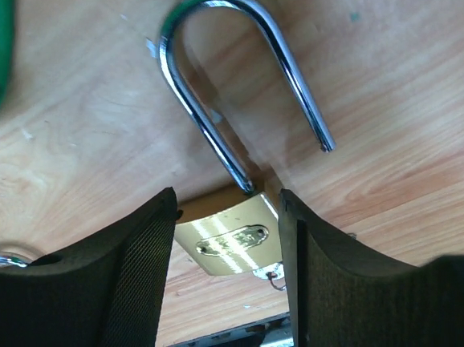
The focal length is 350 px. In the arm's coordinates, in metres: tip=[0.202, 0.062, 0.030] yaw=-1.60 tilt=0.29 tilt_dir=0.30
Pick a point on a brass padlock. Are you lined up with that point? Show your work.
Brass padlock: at (226, 236)
Spot straight below the gripper: (231, 181)
Gap right in the image ≈ -0.002 m
Gap up in the image ≈ -0.028 m
Image right, in the arm's axes = (cos(yaw), sin(yaw)) = (cos(-1.60), sin(-1.60)) = (-0.029, -1.000)
Image up, in the arm's axes = (-sin(yaw), cos(yaw)) = (1.000, -0.029)
Move = gap right · image right + gap up · image up = -0.002 · (-0.029, -1.000) + (-0.028) · (1.000, -0.029) = (-0.028, 0.003) m
Goal = tip + move = (0.202, 0.062) + (-0.028, 0.003) = (0.174, 0.065) m
Distance to move = √((-0.028)² + 0.003²) = 0.028 m
Lined up (within 0.02 m)? 0.028 ≥ 0.02, so no
